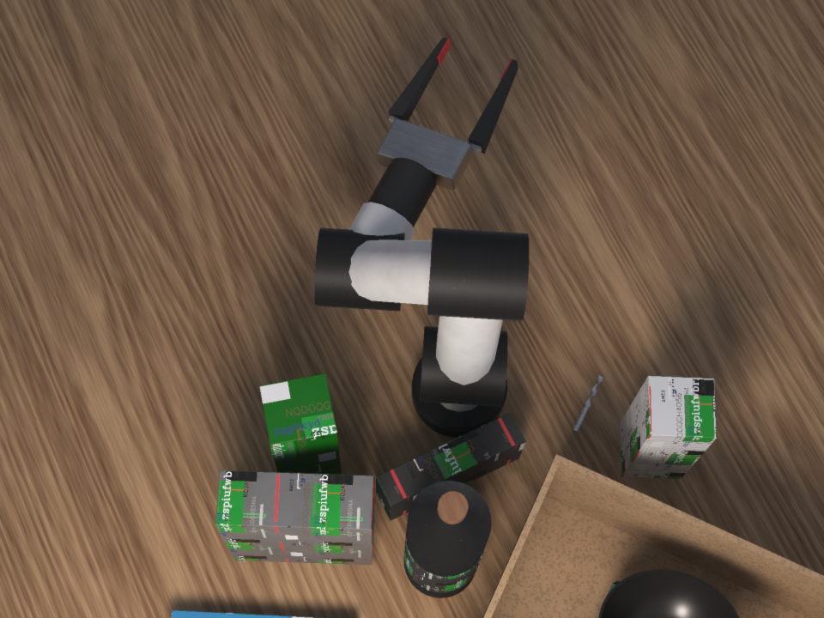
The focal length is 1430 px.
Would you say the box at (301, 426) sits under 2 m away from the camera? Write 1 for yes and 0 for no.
1

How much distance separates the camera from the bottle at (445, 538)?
1.45 m.

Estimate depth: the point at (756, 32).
1.97 m.

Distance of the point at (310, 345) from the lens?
1.80 m.

